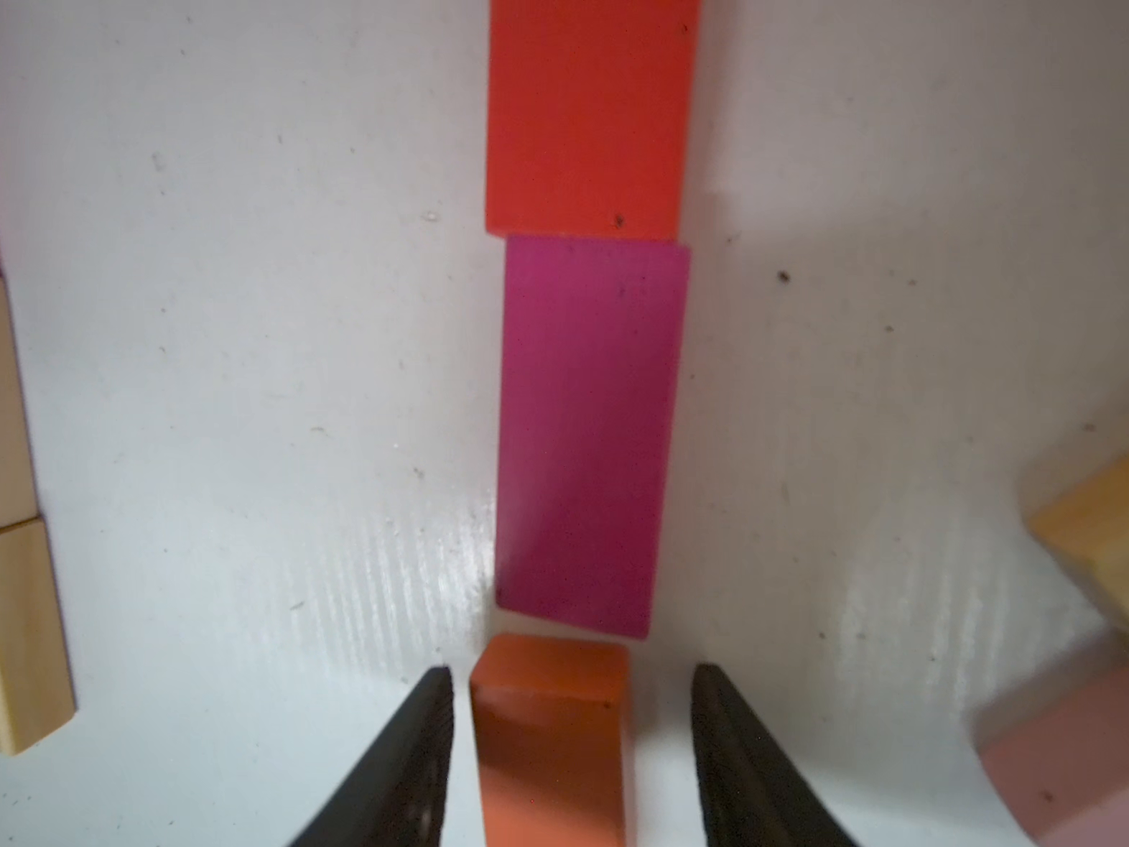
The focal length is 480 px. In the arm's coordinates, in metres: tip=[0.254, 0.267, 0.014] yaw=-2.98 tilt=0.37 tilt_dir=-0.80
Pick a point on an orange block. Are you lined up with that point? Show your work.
Orange block: at (549, 747)
Where the gripper would land: (568, 700)
Offset right in the picture ≈ -0.002 m
Offset up in the picture ≈ -0.005 m
Picture right, in the arm's axes = (cos(yaw), sin(yaw)) = (cos(-2.98), sin(-2.98)) = (-0.987, -0.161)
Picture up, in the arm's axes = (-sin(yaw), cos(yaw)) = (0.161, -0.987)
Move = offset right × picture right + offset up × picture up = -0.002 × (-0.987, -0.161) + (-0.005) × (0.161, -0.987) = (0.001, 0.005) m
Goal = tip + move = (0.254, 0.267) + (0.001, 0.005) = (0.255, 0.272) m
Distance to move = √(0.001² + 0.005²) = 0.005 m
Lined up (within 0.02 m)? 0.005 < 0.02, so yes
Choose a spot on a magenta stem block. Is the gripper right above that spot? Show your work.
Magenta stem block: at (585, 433)
Where the gripper would land: (568, 700)
Offset right in the picture ≈ 0.004 m
Offset up in the picture ≈ 0.050 m
Picture right, in the arm's axes = (cos(yaw), sin(yaw)) = (cos(-2.98), sin(-2.98)) = (-0.987, -0.161)
Picture up, in the arm's axes = (-sin(yaw), cos(yaw)) = (0.161, -0.987)
Move = offset right × picture right + offset up × picture up = 0.004 × (-0.987, -0.161) + 0.050 × (0.161, -0.987) = (0.004, -0.050) m
Goal = tip + move = (0.254, 0.267) + (0.004, -0.050) = (0.258, 0.217) m
Distance to move = √(0.004² + (-0.050)²) = 0.050 m
Lined up (within 0.02 m)? 0.050 ≥ 0.02, so no
